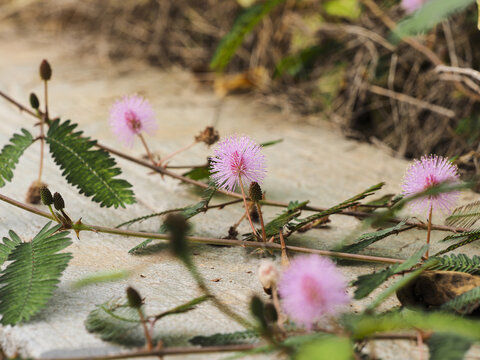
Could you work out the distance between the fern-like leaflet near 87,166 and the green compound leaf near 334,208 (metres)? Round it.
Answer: Just about 0.09 m.
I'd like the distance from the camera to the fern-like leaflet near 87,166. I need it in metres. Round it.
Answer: Maybe 0.30 m.
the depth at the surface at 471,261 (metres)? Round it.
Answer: 0.25 m or so.
